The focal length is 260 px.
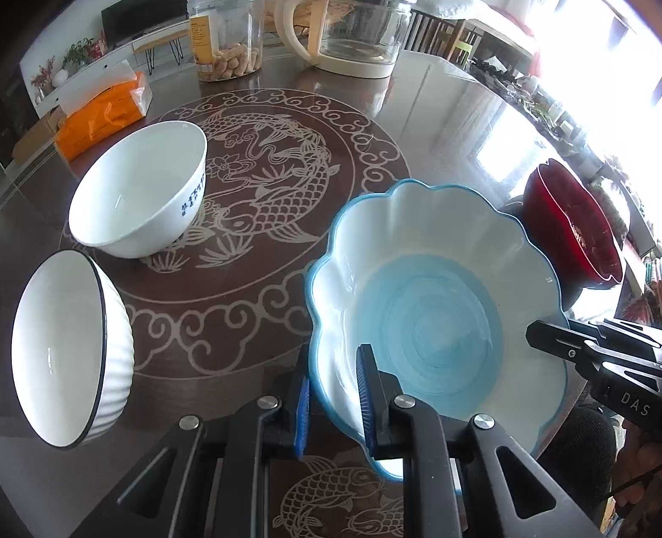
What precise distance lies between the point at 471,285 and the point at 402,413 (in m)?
0.132

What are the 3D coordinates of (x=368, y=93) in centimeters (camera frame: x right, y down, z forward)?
(5.0, -24.6, 30.0)

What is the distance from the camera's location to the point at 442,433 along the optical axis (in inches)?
2.28

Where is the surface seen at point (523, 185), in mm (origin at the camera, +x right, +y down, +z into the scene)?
(259, -120, 268)

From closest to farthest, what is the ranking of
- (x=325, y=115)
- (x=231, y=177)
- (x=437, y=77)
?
(x=231, y=177)
(x=325, y=115)
(x=437, y=77)

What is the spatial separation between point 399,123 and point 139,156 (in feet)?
0.910

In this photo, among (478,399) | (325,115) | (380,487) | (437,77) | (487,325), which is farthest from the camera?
(437,77)

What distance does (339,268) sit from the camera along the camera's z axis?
5.06 inches

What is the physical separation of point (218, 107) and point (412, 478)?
360 millimetres

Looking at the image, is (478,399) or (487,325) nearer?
(478,399)

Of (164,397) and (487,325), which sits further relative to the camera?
(487,325)

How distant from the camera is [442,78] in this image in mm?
401

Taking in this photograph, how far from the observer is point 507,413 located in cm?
12.8

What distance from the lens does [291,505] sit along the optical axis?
0.105 meters

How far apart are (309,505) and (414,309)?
0.468 ft

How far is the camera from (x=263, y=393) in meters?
0.135

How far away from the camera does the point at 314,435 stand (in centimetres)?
12.7

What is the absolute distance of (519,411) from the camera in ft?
0.407

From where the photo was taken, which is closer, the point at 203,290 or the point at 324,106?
the point at 203,290

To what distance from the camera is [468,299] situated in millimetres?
165

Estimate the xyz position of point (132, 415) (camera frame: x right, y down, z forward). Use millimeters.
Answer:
(-132, 93, 112)

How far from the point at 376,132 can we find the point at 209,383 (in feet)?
0.912

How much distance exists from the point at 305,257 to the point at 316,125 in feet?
0.528
